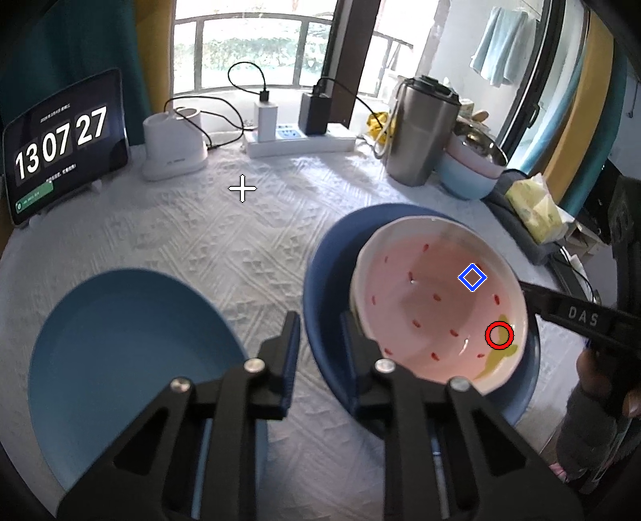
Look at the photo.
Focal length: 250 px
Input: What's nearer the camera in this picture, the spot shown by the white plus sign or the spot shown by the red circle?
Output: The spot shown by the red circle.
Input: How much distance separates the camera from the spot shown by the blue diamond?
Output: 15.7 cm.
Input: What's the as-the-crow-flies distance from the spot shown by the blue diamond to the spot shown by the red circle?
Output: 5.0 cm.
